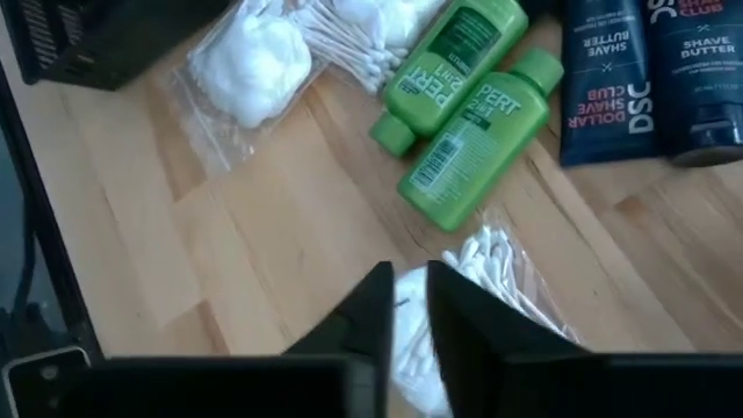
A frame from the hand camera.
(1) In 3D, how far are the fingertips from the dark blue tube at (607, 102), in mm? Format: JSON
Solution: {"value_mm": 142}
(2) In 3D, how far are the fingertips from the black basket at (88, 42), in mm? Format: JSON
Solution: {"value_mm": 260}
